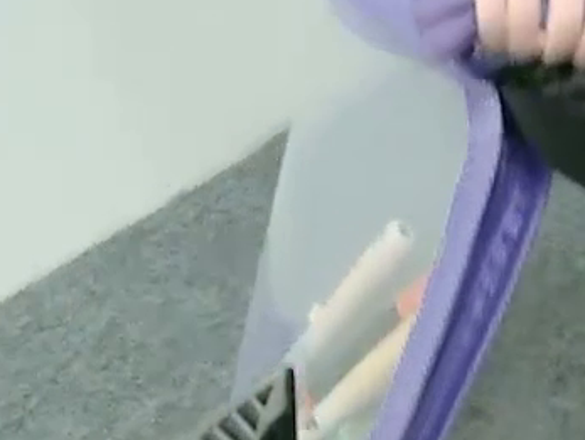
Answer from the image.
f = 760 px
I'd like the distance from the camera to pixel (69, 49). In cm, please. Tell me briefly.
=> Roughly 47.9 cm from the viewpoint.
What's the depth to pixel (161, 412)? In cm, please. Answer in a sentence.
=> I'd estimate 38.2 cm.
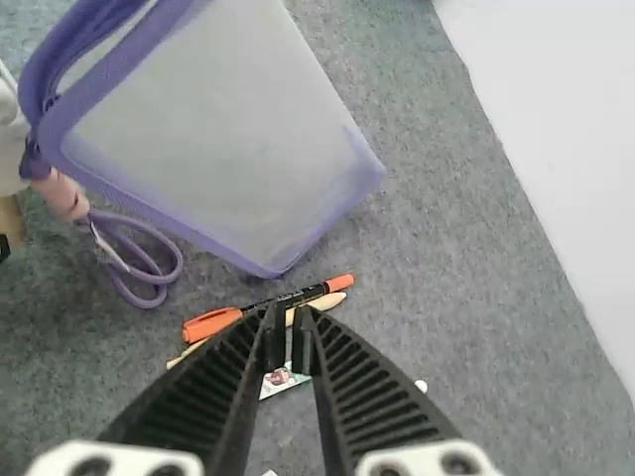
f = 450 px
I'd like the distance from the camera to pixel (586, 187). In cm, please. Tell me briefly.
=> Roughly 49.2 cm from the viewpoint.
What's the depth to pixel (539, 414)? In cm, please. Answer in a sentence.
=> I'd estimate 42.3 cm.
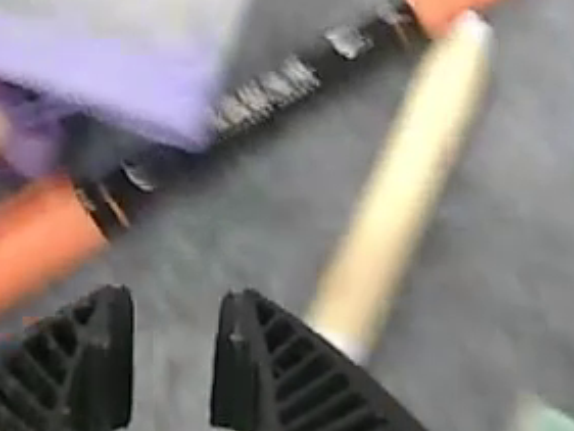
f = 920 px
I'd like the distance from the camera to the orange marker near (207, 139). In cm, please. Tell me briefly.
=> Roughly 18.2 cm from the viewpoint.
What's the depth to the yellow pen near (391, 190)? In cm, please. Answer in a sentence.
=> I'd estimate 18.0 cm.
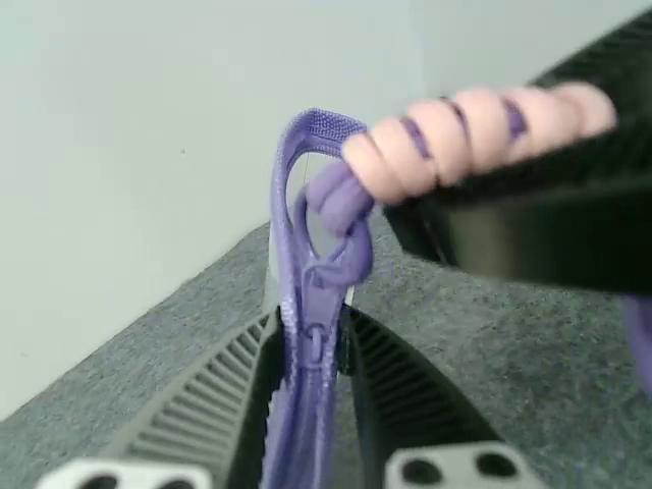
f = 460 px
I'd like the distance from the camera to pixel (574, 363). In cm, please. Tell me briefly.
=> Roughly 28.6 cm from the viewpoint.
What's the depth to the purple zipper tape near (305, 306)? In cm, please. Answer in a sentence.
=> I'd estimate 12.8 cm.
